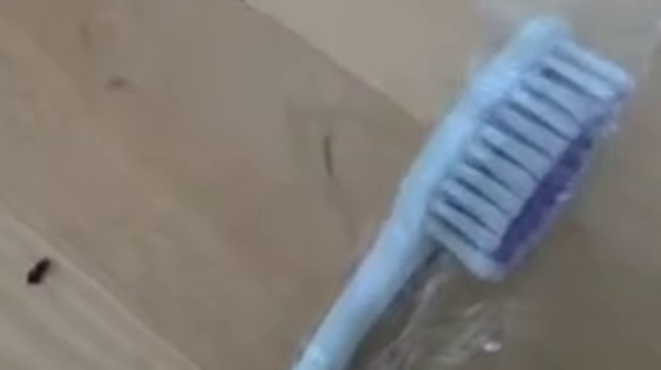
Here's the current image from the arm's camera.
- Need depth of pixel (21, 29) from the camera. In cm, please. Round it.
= 14
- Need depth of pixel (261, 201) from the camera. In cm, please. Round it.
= 12
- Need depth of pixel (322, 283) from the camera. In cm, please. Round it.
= 12
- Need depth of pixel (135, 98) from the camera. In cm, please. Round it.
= 13
